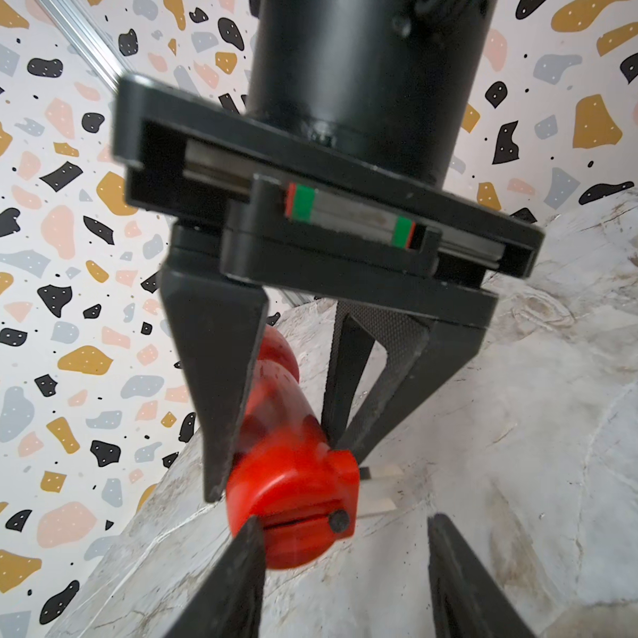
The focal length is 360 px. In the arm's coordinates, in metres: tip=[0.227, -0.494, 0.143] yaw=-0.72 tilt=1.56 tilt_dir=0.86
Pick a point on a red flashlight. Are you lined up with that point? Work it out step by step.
Red flashlight: at (287, 481)
Going straight down, the gripper lands at: (345, 533)
Error right in the image: about -0.005 m
Error up in the image: about 0.006 m
Image right, in the arm's axes = (cos(yaw), sin(yaw)) = (cos(-0.72), sin(-0.72)) = (0.752, -0.659)
Image up, in the arm's axes = (-sin(yaw), cos(yaw)) = (0.659, 0.752)
Move = error right * image right + error up * image up = -0.005 * (0.752, -0.659) + 0.006 * (0.659, 0.752) = (0.000, 0.008) m
Target = tip + move = (0.227, -0.494) + (0.000, 0.008) = (0.227, -0.486) m
Length of the move = sqrt(0.000^2 + 0.008^2) = 0.008 m
Lined up (within 0.02 m)? 0.008 < 0.02, so yes
